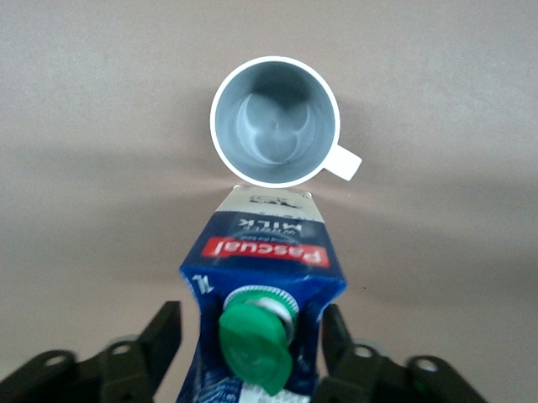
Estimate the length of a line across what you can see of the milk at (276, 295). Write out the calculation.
True size ~ 6.0 cm
Edges: (193, 293), (336, 297)
Apparent size = sqrt((336 - 193)**2 + (297 - 293)**2) = 143 px
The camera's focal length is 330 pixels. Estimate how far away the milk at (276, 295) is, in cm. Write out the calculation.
Distance = focal length * true size / apparent size = 330 * 6.0 / 143 = 13.8 cm
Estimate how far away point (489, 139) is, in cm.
29.4
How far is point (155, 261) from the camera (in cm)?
33.3
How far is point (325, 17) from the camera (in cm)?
27.5
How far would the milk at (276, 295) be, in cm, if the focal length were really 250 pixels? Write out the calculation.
Distance = focal length * true size / apparent size = 250 * 6.0 / 143 = 10.5 cm
